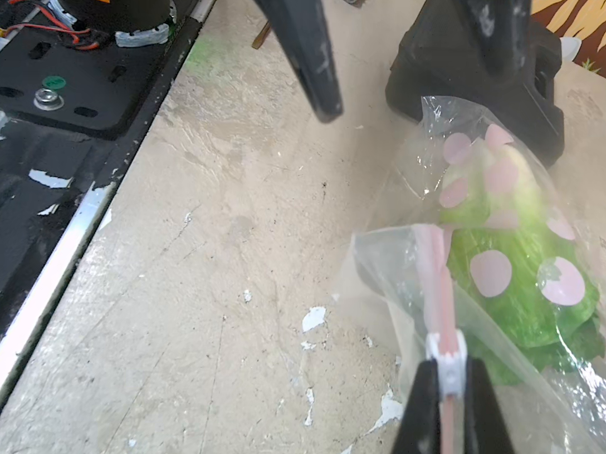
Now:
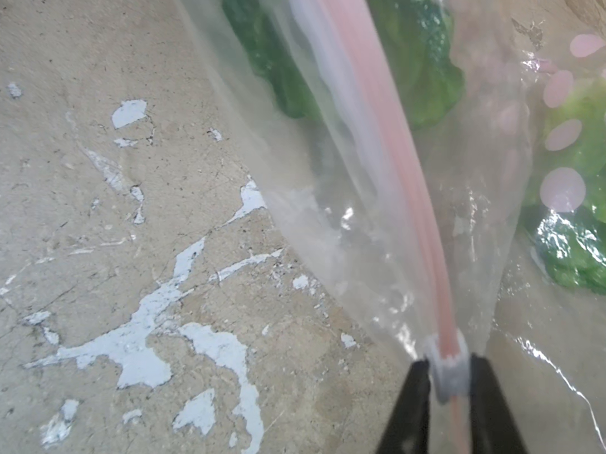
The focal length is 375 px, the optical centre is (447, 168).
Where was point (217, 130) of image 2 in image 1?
[370, 337]
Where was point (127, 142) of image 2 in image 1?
[309, 345]
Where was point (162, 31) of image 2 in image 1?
[342, 246]
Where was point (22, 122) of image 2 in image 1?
[247, 323]
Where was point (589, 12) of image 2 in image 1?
out of view
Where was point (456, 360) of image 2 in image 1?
moved
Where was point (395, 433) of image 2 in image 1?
on the gripper
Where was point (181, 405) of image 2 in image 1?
out of view
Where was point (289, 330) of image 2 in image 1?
out of view
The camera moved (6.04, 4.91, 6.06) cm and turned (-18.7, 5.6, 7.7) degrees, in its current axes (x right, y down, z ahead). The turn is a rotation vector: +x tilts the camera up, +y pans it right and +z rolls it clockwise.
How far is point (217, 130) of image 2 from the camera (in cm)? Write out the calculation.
In image 1: (370, 337)
Lens distortion: small, but non-square pixels can throw off triangulation
Depth ≈ 21.1 cm
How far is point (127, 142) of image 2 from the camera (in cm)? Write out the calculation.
In image 1: (309, 345)
Lens distortion: small, but non-square pixels can throw off triangulation
Depth ≈ 18.8 cm
